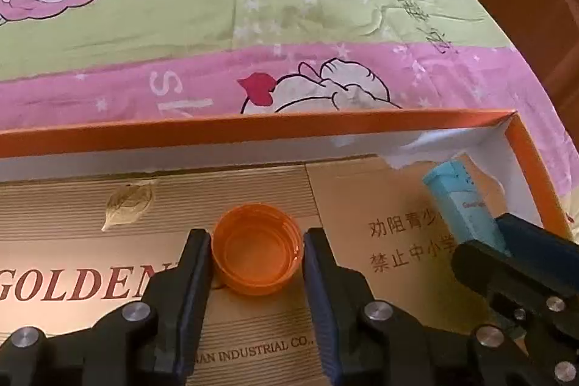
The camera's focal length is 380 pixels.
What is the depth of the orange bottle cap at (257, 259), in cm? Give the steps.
Actual size ≈ 3.2 cm
Opposite edges: (257, 203), (257, 297)
Size in pixels = 297 - 203 = 94 px
Distance = focal length × actual size / size in pixels = 380 × 3.2 / 94 = 12.9 cm
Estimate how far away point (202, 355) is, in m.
0.107
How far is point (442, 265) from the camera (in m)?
0.140
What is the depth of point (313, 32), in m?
0.210
